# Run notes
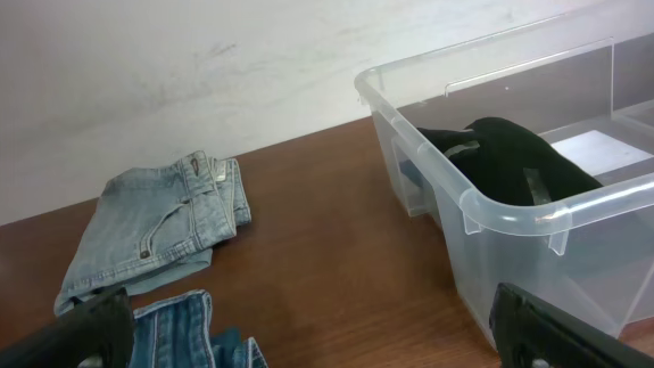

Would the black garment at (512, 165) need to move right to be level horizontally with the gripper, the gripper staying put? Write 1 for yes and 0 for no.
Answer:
0
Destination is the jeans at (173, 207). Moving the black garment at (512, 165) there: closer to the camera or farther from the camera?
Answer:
farther
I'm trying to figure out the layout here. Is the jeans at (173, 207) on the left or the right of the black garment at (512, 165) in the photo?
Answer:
left
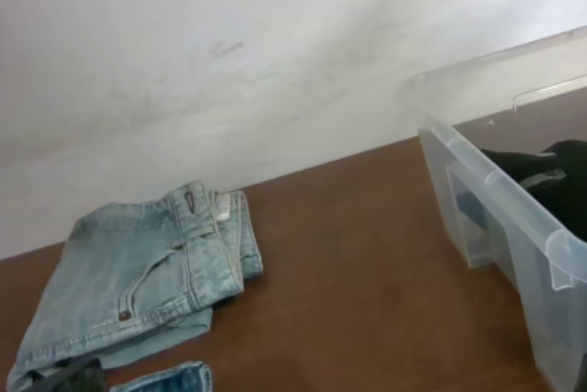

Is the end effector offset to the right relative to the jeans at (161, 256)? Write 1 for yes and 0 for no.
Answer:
1
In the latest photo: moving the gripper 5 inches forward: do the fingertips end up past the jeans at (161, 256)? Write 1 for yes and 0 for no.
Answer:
0
